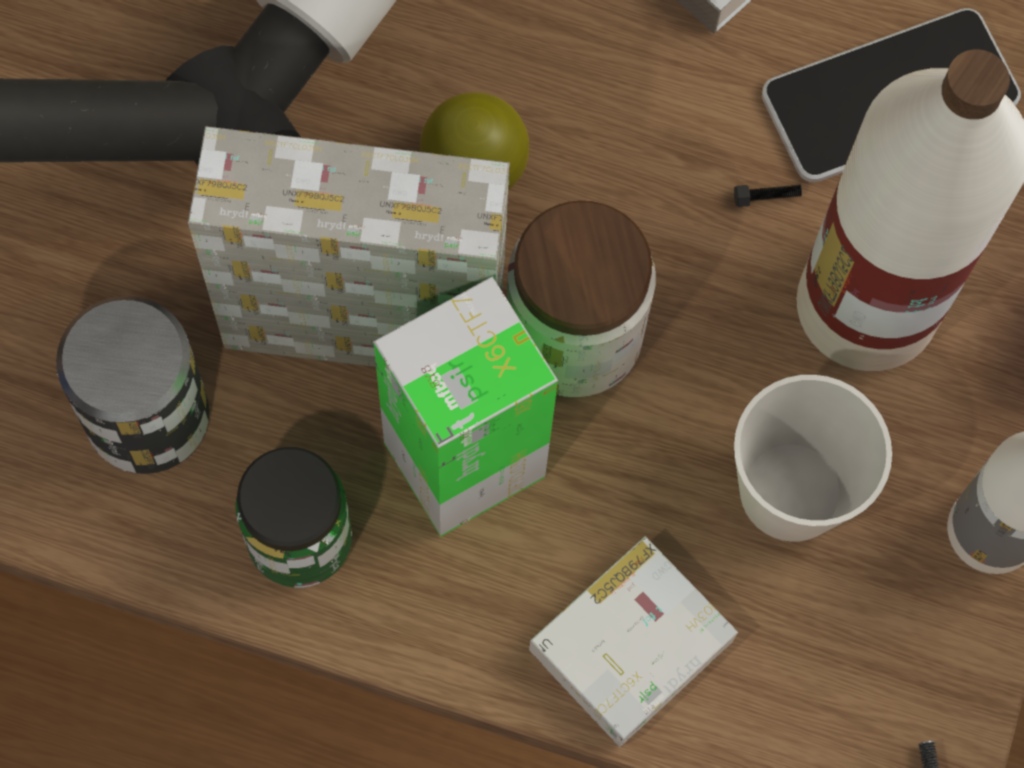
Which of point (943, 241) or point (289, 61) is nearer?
point (943, 241)

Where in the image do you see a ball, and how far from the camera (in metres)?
(478, 131), 1.348 metres

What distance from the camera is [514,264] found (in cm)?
126.8

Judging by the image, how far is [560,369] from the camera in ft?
4.32

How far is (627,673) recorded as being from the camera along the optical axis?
1.28 m

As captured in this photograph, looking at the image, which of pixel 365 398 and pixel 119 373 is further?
pixel 365 398

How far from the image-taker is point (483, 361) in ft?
3.87

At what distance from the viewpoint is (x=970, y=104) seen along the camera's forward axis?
1091mm

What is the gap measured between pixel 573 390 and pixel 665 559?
0.12m

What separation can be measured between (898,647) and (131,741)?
3.306 ft

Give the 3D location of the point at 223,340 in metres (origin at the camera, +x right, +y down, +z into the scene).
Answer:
(-0.173, -0.026, 1.356)

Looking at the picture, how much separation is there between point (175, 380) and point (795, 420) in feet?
1.18

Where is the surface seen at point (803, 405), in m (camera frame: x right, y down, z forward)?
(0.169, 0.012, 1.311)

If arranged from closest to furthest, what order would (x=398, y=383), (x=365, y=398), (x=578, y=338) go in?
(x=398, y=383) < (x=578, y=338) < (x=365, y=398)

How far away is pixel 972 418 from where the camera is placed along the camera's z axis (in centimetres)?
136.8

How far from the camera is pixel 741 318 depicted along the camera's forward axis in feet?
4.54

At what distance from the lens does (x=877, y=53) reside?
1.44 metres

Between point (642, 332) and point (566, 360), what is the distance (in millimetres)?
51
